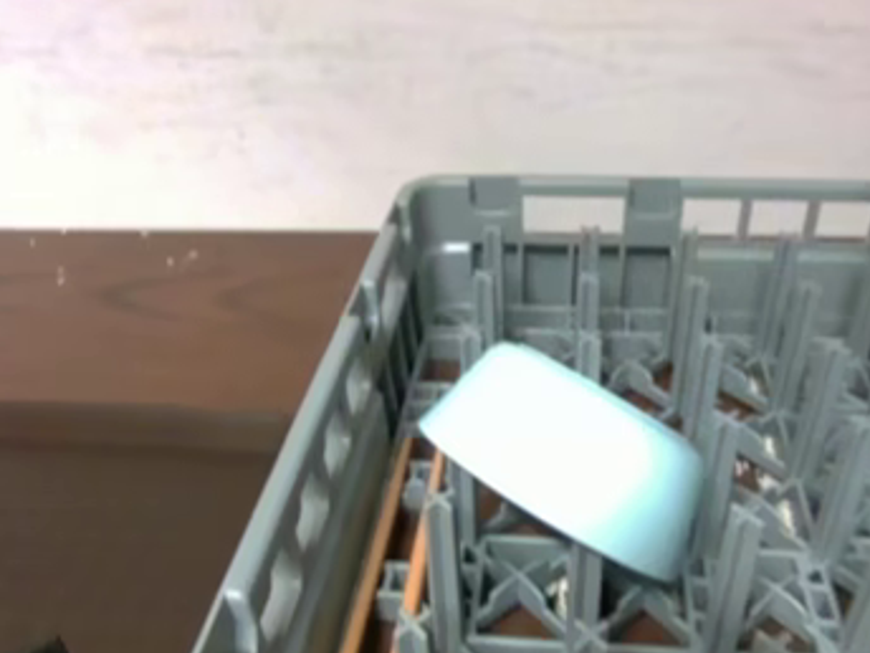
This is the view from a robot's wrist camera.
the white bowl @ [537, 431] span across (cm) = 4.9
